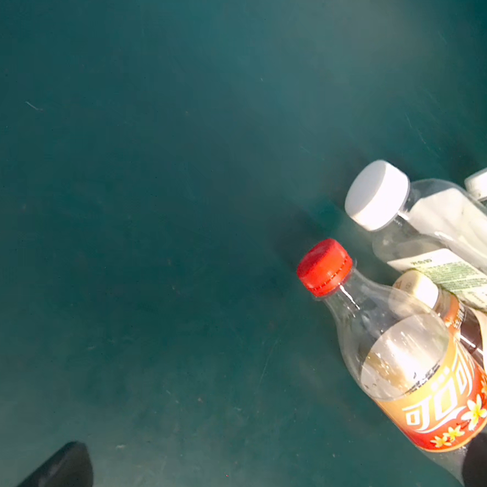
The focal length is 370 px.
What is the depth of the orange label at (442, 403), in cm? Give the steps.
True size ≈ 5.4 cm
Opposite edges: (406, 435), (482, 370)
Apparent size = √((482 − 406)² + (435 − 370)²) = 100 px
Depth = focal length × true size / apparent size = 370 × 5.4 / 100 = 20.0 cm
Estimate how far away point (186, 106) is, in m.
0.222
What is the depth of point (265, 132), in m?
0.244
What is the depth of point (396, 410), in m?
0.199
